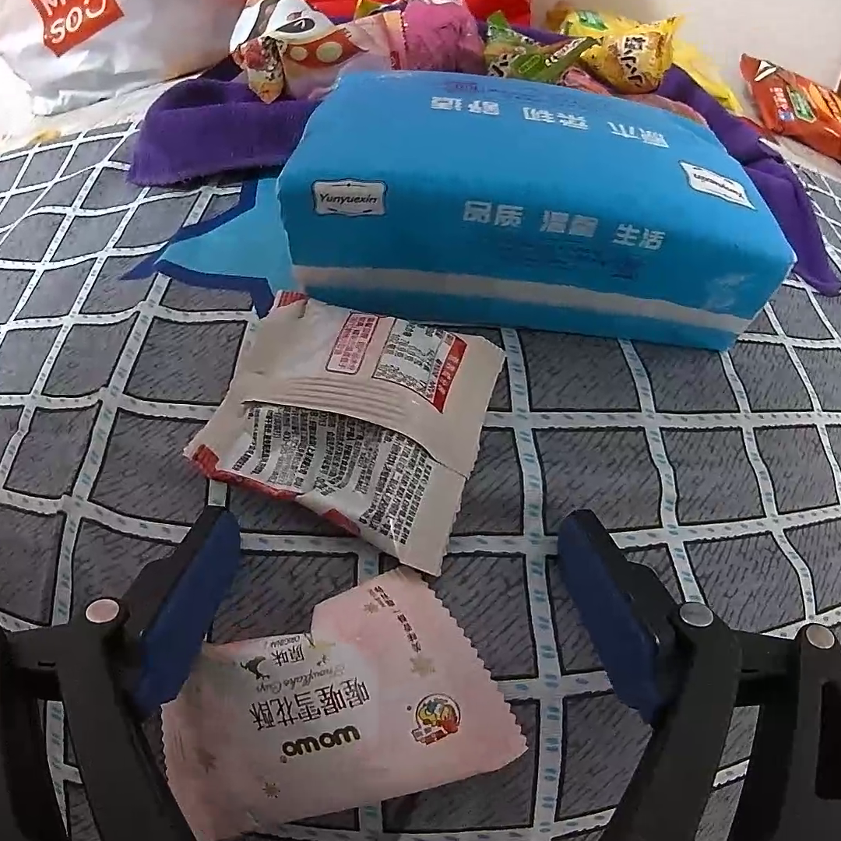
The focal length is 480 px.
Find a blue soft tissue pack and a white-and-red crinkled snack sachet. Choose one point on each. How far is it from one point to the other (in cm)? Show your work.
Blue soft tissue pack: pixel (435, 196), depth ≈ 11.4 cm
White-and-red crinkled snack sachet: pixel (349, 414), depth ≈ 11.3 cm
Offset in the image plane ≈ 5.8 cm
Depth offset = 11.4 − 11.3 = 0.1 cm
Straight-line distance = √(offset in the image plane² + depth offset²) = √(5.8² + 0.1²) = 5.8 cm
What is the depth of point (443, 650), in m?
0.093
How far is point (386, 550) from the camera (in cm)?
10.9
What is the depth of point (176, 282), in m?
0.169
